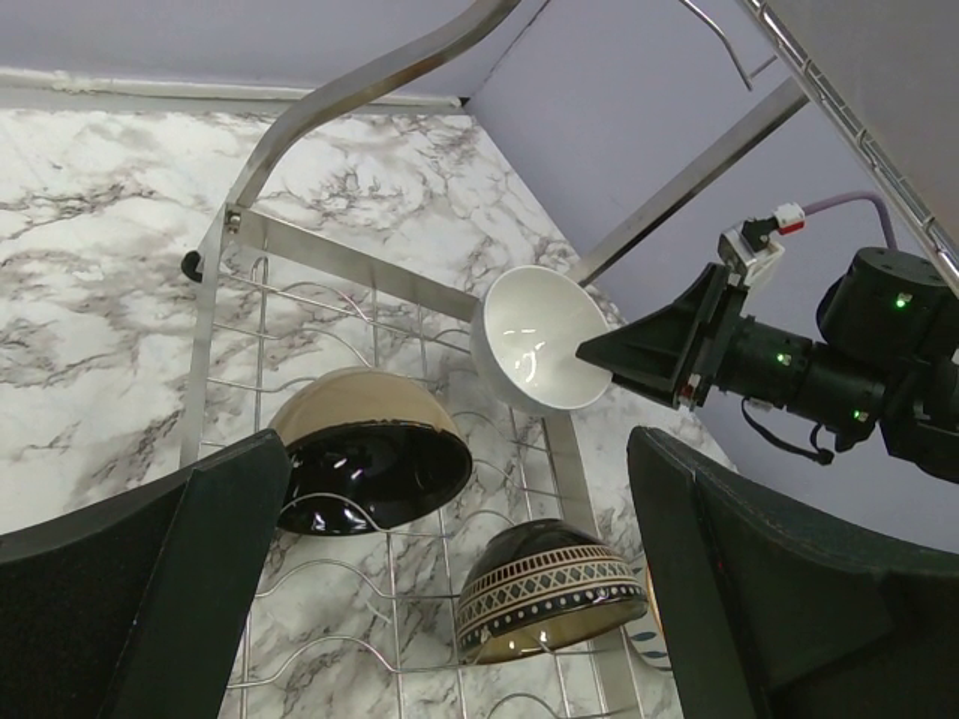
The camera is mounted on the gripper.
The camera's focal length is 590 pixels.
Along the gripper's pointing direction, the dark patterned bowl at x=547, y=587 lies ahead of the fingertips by 0.024m.
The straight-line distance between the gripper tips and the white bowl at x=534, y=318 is 0.301m.
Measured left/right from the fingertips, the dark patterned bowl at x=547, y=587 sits 0.039m to the right.
